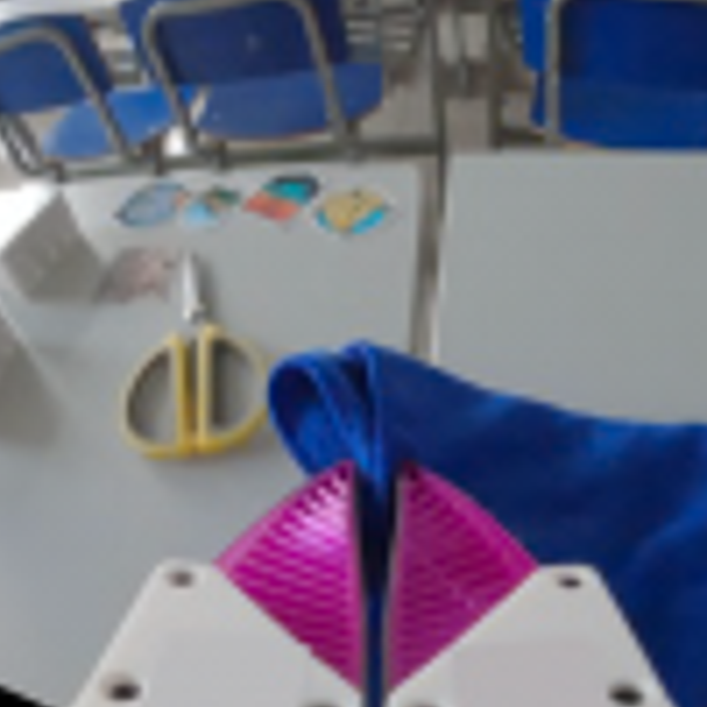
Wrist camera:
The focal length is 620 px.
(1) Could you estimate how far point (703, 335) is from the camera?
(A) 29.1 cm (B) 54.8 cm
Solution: A
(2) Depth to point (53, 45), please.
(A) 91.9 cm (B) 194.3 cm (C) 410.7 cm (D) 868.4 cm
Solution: A
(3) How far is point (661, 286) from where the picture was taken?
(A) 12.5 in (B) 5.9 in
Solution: A
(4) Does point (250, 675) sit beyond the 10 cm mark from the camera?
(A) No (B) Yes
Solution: A
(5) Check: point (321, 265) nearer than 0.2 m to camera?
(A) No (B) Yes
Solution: A
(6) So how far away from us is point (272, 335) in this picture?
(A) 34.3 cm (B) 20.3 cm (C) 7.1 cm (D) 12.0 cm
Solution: A
